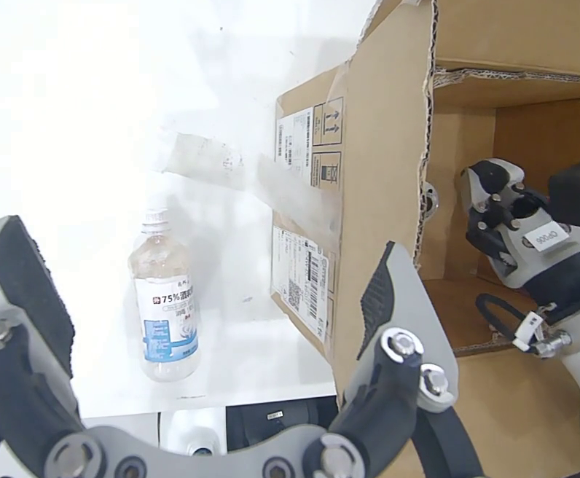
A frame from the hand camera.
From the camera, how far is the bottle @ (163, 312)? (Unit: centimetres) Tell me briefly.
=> The bottle @ (163, 312) lies at roughly 33.5 cm from the camera.
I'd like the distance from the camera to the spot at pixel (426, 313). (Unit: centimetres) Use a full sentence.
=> The distance from the camera to the spot at pixel (426, 313) is 11.1 cm.
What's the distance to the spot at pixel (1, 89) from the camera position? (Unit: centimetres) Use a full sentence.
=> The distance between the lens and the spot at pixel (1, 89) is 28.3 cm.
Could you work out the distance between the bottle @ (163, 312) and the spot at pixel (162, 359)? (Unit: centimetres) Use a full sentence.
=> The actual distance between the bottle @ (163, 312) and the spot at pixel (162, 359) is close to 5.1 cm.
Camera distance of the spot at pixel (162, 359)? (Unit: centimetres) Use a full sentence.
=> Along the camera's viewing axis, the spot at pixel (162, 359) is 34.2 cm out.
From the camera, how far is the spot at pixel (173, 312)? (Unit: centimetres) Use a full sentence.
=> The camera sees the spot at pixel (173, 312) at a depth of 34.0 cm.
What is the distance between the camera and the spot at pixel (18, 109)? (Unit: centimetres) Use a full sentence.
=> The camera is separated from the spot at pixel (18, 109) by 29.3 cm.
